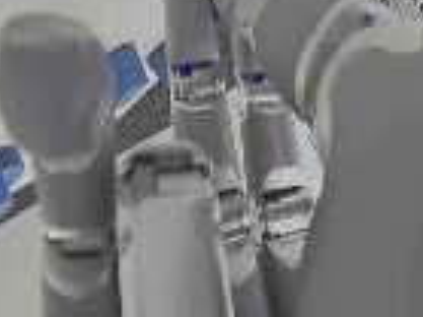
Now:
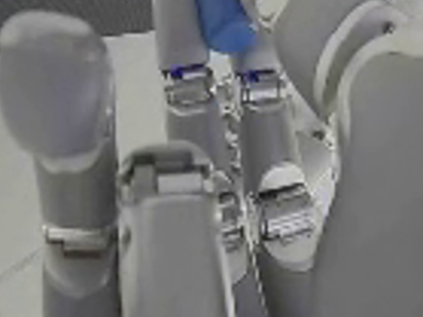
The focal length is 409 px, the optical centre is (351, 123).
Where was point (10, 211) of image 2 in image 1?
[27, 313]
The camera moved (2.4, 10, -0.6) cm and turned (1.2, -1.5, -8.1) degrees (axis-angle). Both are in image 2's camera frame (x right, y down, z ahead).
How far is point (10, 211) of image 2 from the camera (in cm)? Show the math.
In image 1: (27, 313)
Lens distortion: too large to triangulate
Depth by eye ≈ 80.3 cm
